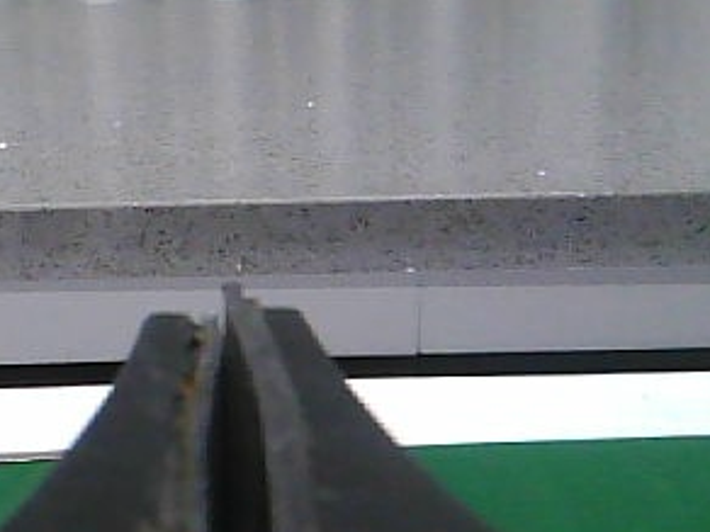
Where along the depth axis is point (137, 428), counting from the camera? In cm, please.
9.5

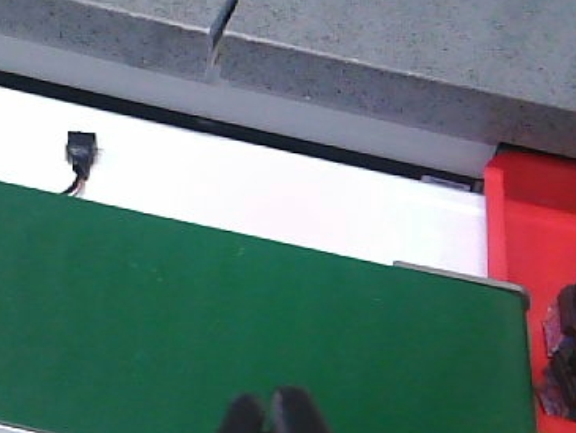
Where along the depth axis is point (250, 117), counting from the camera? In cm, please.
61.1

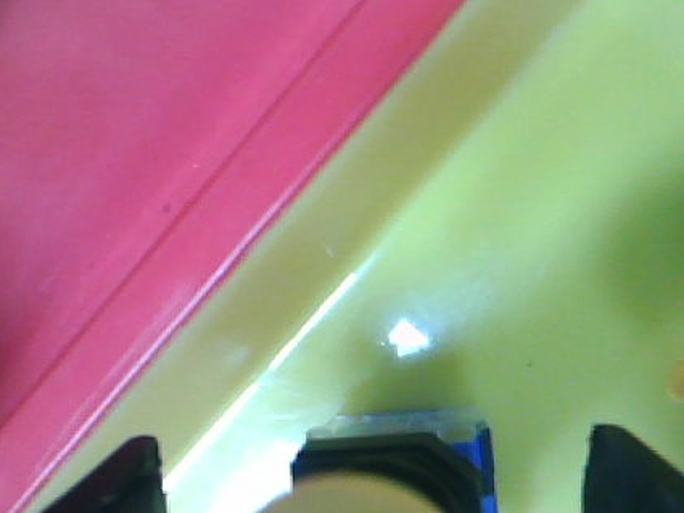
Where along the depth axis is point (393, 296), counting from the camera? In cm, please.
17.1

